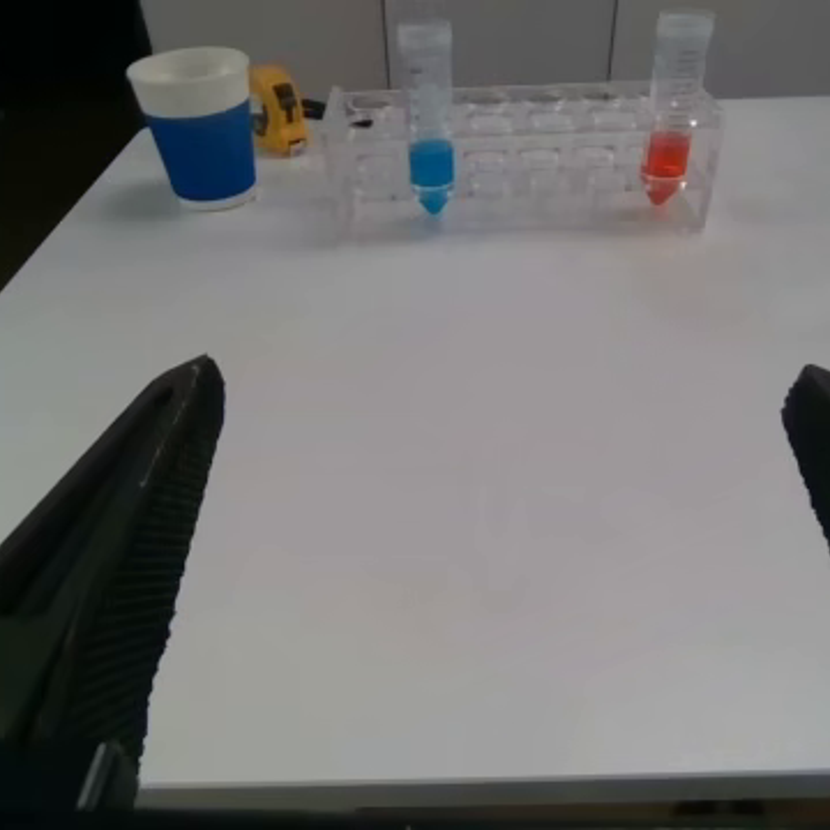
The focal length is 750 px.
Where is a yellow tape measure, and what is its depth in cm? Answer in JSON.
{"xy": [280, 134], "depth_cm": 58.6}
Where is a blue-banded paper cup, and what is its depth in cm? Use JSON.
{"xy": [187, 81], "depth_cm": 45.9}
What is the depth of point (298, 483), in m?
0.31
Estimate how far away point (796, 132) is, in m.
0.58
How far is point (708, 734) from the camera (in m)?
0.22
